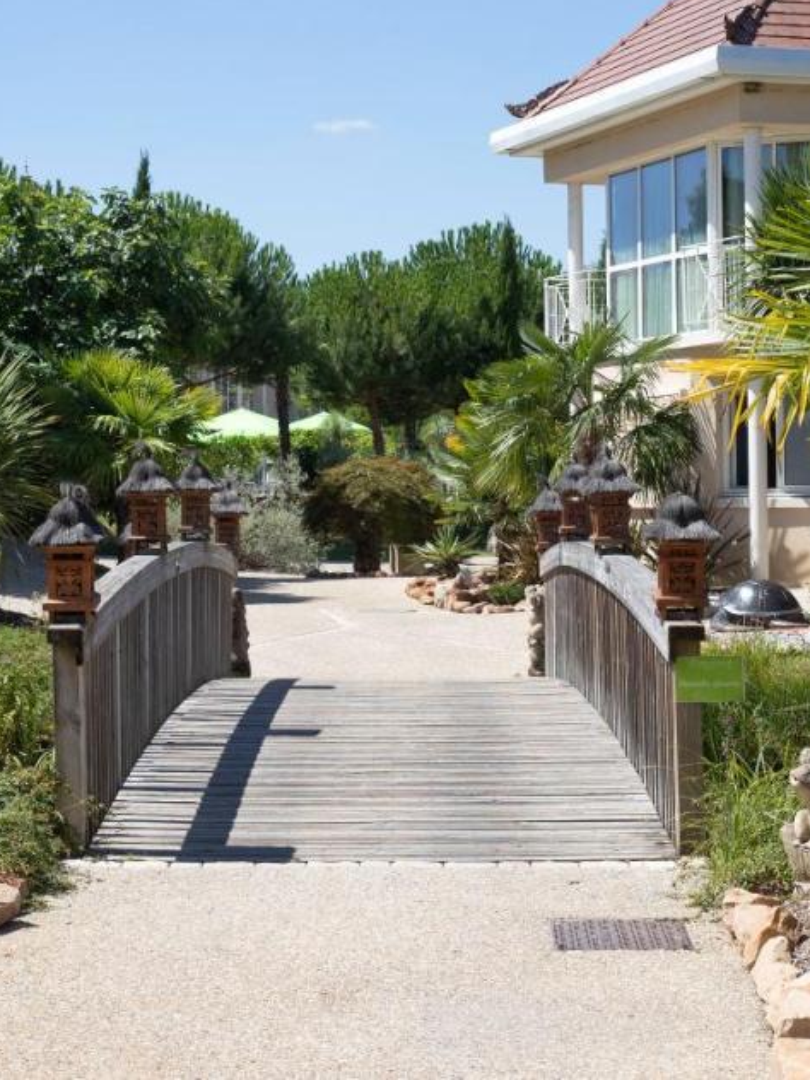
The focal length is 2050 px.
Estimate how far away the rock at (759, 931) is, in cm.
846.9
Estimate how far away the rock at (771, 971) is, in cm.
793.2
